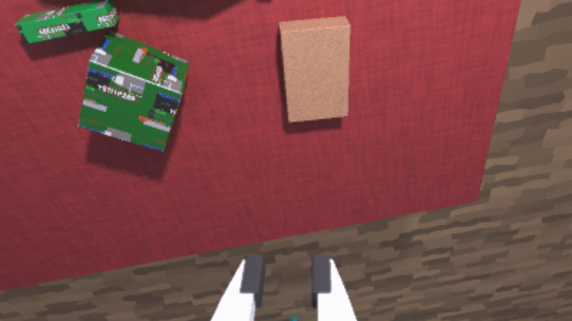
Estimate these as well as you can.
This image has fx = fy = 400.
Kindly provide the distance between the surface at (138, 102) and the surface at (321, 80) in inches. 7.3
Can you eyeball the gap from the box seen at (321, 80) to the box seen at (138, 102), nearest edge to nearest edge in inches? 3.8
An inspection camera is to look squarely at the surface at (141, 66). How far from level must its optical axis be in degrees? 0
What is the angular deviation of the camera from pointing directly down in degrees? 38
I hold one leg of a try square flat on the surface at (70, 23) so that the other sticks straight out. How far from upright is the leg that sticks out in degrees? 0
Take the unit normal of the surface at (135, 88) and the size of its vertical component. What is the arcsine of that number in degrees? 90
